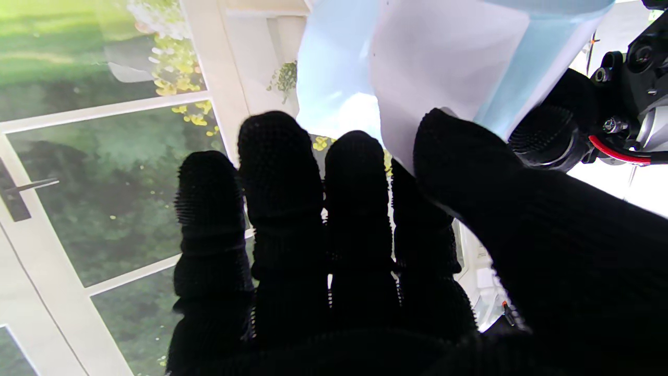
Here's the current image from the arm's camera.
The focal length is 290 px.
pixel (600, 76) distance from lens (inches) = 7.3
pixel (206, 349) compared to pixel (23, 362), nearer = pixel (206, 349)
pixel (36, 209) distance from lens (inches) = 13.0
